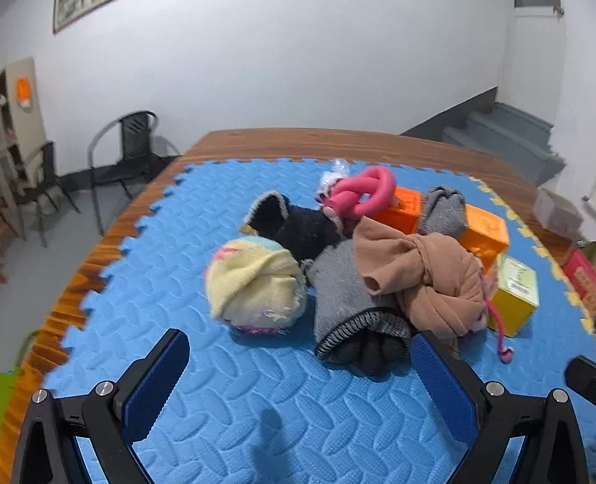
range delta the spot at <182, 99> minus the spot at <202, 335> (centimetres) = 149.5
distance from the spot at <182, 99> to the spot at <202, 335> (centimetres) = 203.8
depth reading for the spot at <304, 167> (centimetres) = 40.2
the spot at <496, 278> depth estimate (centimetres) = 15.7
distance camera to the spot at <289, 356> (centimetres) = 16.9
